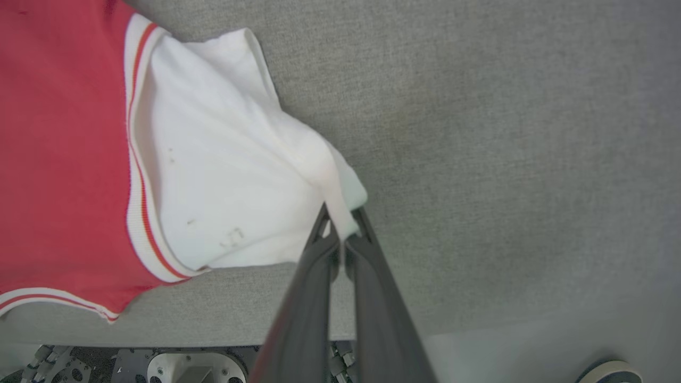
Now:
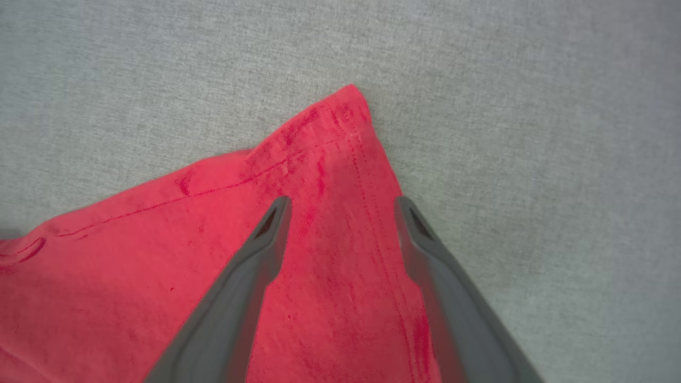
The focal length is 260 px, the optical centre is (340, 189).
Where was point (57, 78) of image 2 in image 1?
out of view
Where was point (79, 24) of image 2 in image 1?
out of view
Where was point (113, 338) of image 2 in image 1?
out of view
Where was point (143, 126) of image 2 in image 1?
out of view
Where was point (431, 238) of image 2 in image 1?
on the gripper
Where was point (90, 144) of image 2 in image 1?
out of view
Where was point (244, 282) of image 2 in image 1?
on the gripper
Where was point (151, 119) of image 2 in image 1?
out of view
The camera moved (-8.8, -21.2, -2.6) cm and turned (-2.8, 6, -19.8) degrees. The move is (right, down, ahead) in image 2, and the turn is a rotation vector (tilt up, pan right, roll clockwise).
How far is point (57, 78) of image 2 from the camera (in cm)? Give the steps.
Match in image 1: out of view, so can't triangulate
Depth ≈ 14.0 cm
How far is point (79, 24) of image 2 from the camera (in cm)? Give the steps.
Match in image 1: out of view, so can't triangulate
Depth ≈ 13.8 cm
